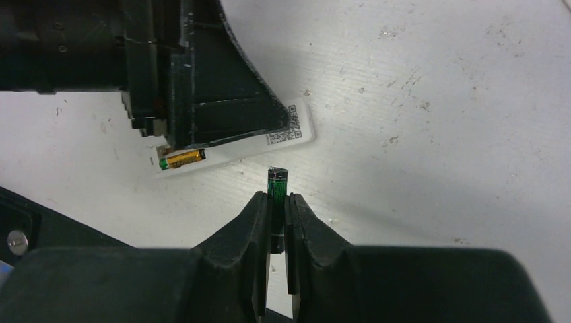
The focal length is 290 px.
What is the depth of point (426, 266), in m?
0.033
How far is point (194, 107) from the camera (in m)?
0.160
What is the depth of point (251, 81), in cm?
17.6
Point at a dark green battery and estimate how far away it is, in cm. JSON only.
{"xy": [276, 184], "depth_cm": 14.2}
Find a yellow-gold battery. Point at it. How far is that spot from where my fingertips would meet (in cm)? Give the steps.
Where the fingertips would meet: pixel (277, 197), depth ≈ 14.9 cm
Yellow-gold battery: pixel (183, 159), depth ≈ 25.7 cm
Ahead = object depth − fingertip depth = 25.7 − 14.9 = 10.8 cm
Right of the fingertips ≈ -8.5 cm
Down from the fingertips ≈ -1.9 cm
Straight-line distance = √(ahead² + right² + down²) = √(10.8² + (-8.5)² + (-1.9)²) = 13.9 cm
